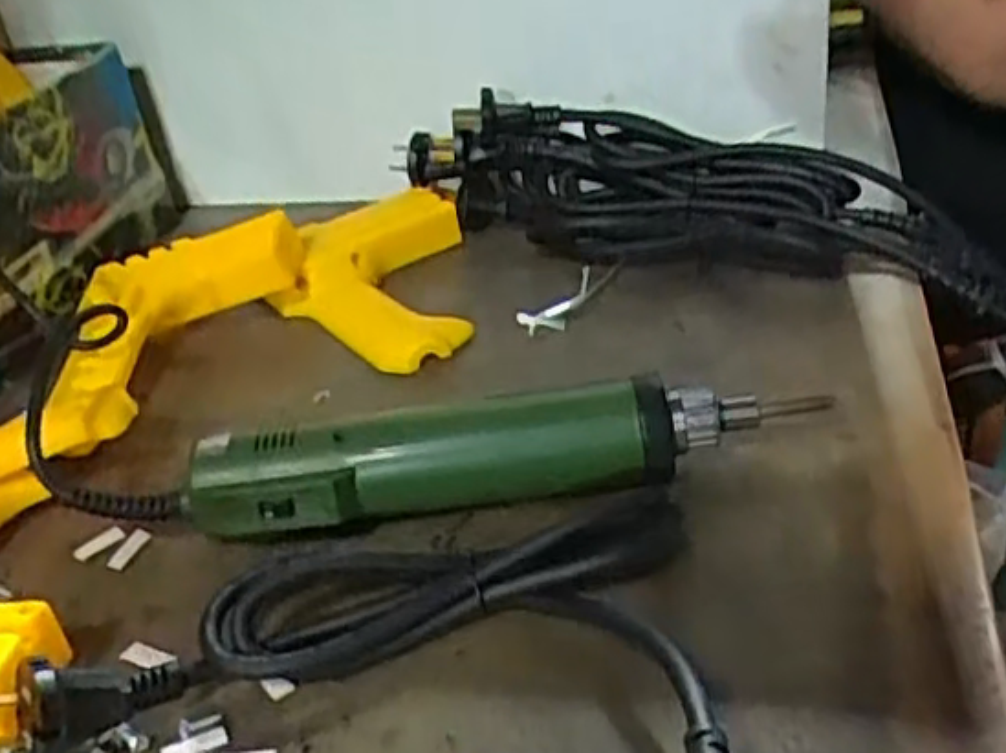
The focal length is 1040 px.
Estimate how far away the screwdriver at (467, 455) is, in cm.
41.3
